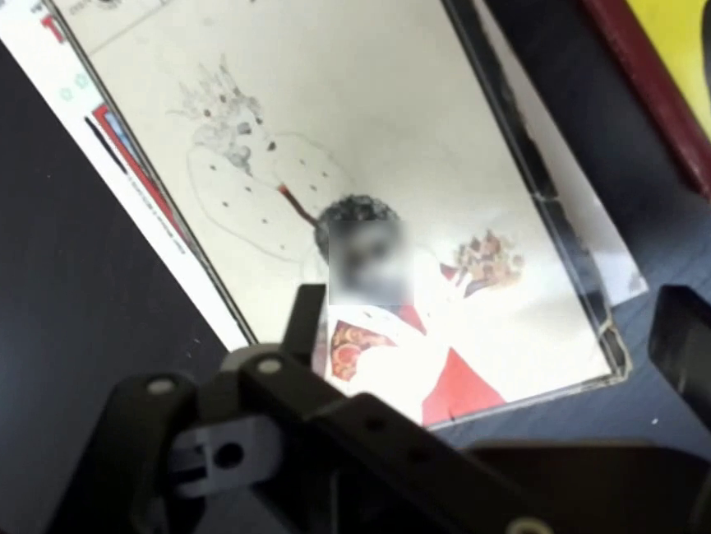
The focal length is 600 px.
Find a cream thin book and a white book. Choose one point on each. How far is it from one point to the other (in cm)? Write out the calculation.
Cream thin book: at (370, 86), depth ≈ 17.6 cm
White book: at (64, 99), depth ≈ 20.7 cm
Gap across the image ≈ 10.5 cm
Depth gap = 20.7 - 17.6 = 3.1 cm
Distance = √(gap across the image² + depth gap²) = √(10.5² + 3.1²) = 10.9 cm
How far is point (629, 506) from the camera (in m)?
0.084
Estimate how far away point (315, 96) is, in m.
0.180
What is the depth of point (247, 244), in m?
0.201
